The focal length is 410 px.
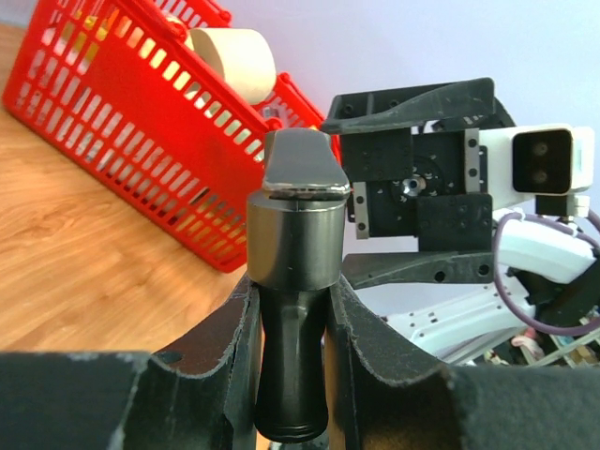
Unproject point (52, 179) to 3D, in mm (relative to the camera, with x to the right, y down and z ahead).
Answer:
(-307, -56, 498)

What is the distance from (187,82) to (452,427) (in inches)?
19.33

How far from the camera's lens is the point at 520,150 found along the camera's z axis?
0.278m

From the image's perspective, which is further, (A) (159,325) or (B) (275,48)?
(B) (275,48)

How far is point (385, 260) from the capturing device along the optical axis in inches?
10.32

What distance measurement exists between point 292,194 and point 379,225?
20.1 centimetres

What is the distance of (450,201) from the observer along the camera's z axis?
0.276 metres

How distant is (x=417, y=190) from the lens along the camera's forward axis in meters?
0.290

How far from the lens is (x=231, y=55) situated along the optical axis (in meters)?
0.569

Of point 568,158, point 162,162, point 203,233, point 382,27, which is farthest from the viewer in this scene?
point 382,27

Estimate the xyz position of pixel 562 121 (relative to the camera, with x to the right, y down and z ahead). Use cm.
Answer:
(46.7, -18.5, 71.9)

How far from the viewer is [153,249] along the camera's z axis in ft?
1.822

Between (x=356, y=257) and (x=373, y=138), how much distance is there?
0.266 feet

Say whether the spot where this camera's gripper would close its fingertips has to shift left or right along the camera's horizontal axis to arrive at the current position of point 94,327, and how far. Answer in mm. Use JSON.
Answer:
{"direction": "left", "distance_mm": 209}

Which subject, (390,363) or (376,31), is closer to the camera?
(390,363)

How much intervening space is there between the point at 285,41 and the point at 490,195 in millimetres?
628

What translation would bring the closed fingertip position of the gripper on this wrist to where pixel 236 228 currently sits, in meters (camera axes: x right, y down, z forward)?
(-0.089, -0.014, 0.432)

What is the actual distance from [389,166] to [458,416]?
25.4 cm

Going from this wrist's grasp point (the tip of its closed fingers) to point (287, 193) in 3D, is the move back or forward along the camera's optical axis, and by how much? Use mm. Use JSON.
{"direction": "back", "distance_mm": 40}

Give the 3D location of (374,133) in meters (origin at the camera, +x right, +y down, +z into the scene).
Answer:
(0.050, -0.061, 0.273)

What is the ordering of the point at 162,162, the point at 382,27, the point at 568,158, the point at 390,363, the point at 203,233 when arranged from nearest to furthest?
1. the point at 390,363
2. the point at 568,158
3. the point at 162,162
4. the point at 203,233
5. the point at 382,27

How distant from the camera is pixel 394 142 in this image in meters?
0.273

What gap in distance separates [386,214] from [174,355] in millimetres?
243

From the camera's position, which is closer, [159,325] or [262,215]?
[262,215]

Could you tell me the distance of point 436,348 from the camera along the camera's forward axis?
1.770 feet

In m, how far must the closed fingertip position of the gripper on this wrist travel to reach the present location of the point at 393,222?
0.166

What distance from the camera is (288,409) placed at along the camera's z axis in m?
0.111
